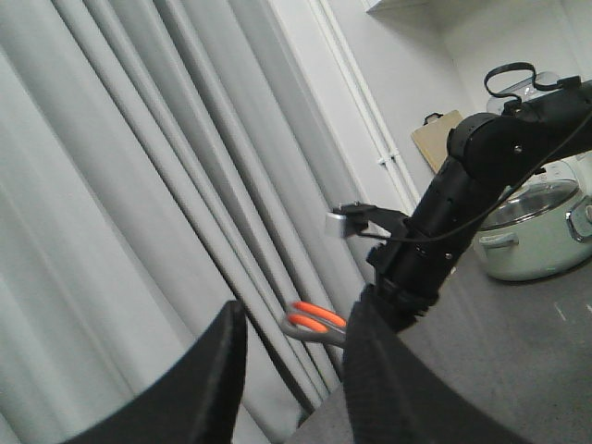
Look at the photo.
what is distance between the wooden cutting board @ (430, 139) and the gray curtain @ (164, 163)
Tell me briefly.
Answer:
The distance from the wooden cutting board @ (430, 139) to the gray curtain @ (164, 163) is 851 millimeters.
